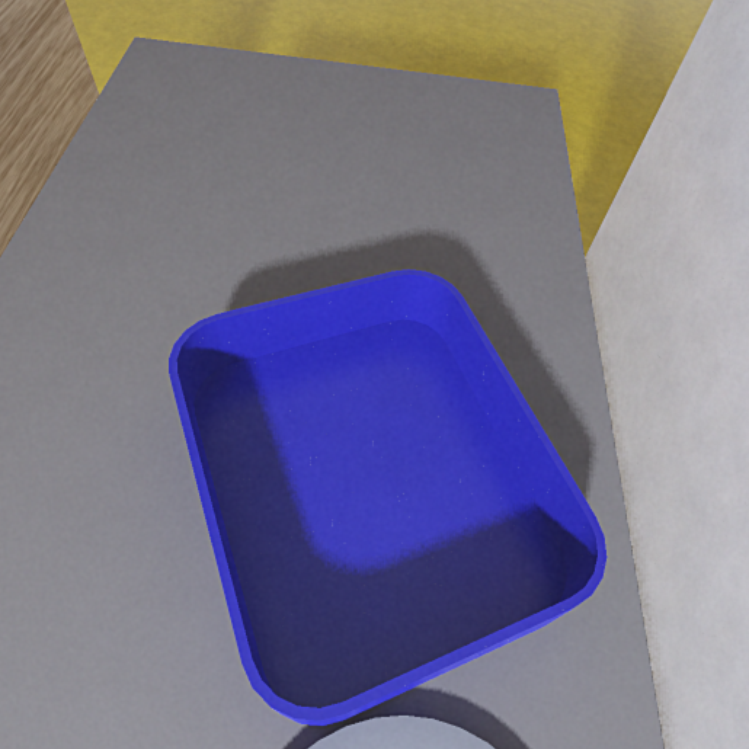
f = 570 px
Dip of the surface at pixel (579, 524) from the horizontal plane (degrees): 90°
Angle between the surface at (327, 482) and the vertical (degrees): 90°
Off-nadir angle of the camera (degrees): 34°
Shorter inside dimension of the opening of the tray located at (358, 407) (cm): 28.6 centimetres
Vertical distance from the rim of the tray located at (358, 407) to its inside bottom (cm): 7.6 centimetres
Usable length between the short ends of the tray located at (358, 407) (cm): 35.5 centimetres
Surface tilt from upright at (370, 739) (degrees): 81°
